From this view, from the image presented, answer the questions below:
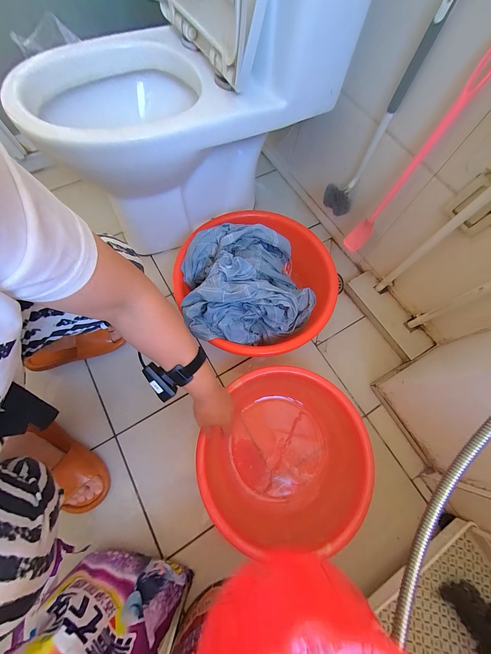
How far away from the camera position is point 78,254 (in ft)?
0.709

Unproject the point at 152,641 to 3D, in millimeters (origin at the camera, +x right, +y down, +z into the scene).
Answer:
(-167, 563, 424)

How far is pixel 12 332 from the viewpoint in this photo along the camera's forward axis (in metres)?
0.208

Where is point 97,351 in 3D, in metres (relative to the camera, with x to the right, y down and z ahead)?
(-0.419, 0.069, 0.672)

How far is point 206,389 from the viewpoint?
0.415 metres

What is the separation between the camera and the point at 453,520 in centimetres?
54.6

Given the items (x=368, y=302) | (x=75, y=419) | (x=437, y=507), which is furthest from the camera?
(x=368, y=302)

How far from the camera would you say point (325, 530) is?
499mm

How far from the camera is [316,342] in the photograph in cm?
73.2

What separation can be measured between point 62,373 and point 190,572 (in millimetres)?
581

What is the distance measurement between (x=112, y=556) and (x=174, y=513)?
0.137 metres

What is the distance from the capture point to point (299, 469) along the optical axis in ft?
1.932

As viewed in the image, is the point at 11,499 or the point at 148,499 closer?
the point at 11,499

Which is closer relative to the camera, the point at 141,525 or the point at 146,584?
the point at 146,584

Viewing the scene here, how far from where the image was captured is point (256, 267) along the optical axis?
56.8 centimetres

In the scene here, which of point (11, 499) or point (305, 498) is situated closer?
point (11, 499)

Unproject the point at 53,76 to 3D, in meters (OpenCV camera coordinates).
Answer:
(-0.419, -0.546, 0.517)

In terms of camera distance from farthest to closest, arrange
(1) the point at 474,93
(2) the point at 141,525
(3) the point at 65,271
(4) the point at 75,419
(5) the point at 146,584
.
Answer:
(4) the point at 75,419, (2) the point at 141,525, (5) the point at 146,584, (1) the point at 474,93, (3) the point at 65,271

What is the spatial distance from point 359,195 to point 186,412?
79.3 cm

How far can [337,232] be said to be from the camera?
831mm

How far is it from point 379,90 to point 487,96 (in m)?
0.335

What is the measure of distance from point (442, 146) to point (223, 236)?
48.3 cm

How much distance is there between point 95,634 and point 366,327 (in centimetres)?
86.7
